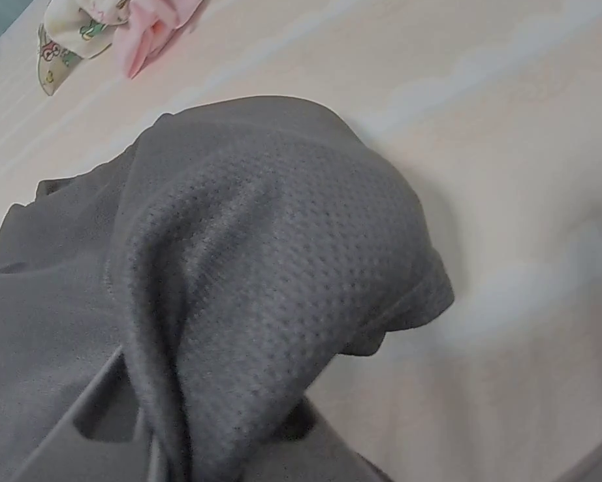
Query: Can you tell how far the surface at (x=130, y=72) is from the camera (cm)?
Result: 22
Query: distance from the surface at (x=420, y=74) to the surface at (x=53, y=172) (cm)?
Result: 28
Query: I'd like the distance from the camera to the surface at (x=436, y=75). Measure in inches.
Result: 5
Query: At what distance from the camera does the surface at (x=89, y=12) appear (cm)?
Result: 20
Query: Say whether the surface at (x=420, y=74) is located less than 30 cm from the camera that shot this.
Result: yes
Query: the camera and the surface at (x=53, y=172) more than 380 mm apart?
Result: no
